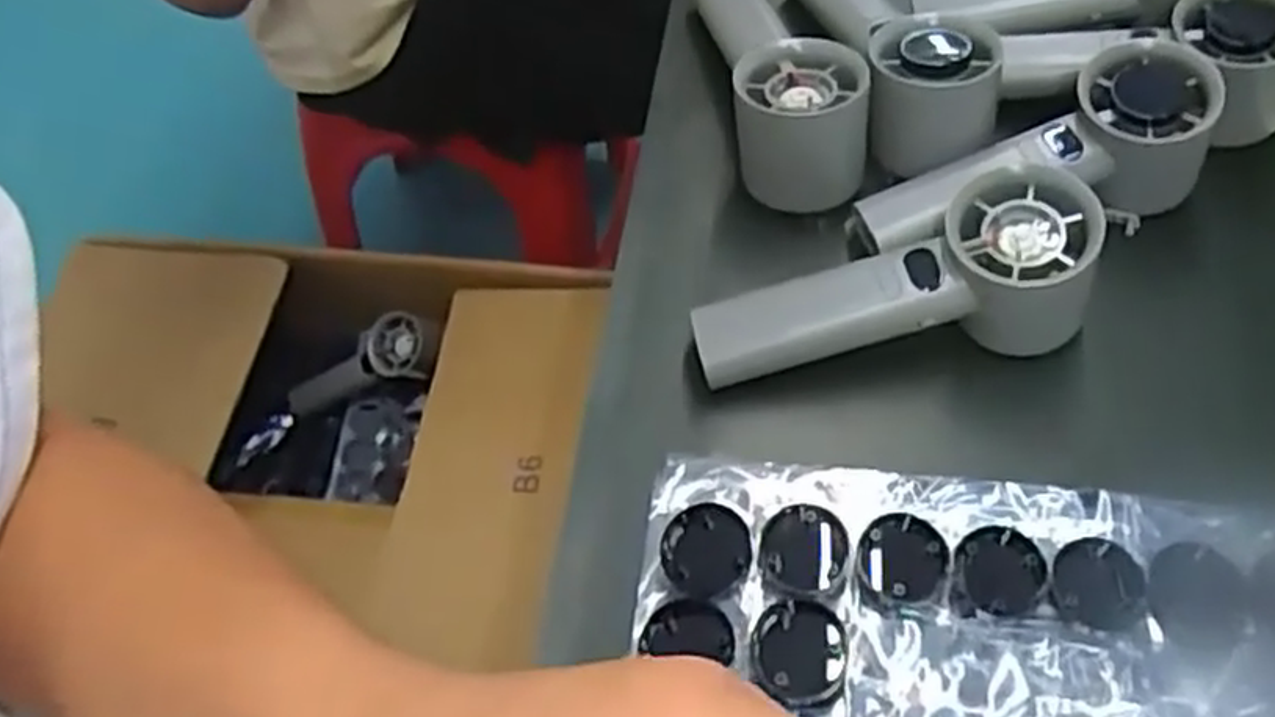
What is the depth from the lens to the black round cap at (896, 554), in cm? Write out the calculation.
Opposite edges: (902, 512), (902, 607)
Physical size parallel to the image plane ≈ 3.1 cm
Size in the image = 607 - 512 = 95 px
Focal length ≈ 1040 px
Depth = focal length · physical size / size in the image = 1040 · 3.1 / 95 = 33.9 cm
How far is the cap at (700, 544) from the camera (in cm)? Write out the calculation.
Opposite edges: (705, 502), (705, 600)
Physical size parallel to the image plane ≈ 3.3 cm
Size in the image = 600 - 502 = 98 px
Depth = focal length · physical size / size in the image = 1040 · 3.3 / 98 = 35.0 cm
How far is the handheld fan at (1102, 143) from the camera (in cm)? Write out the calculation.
Opposite edges: (857, 202), (1207, 152)
Physical size parallel to the image plane ≈ 15.1 cm
Size in the image = √((1207 - 857)² + (202 - 152)²) = 354 px
Depth = focal length · physical size / size in the image = 1040 · 15.1 / 354 = 44.4 cm
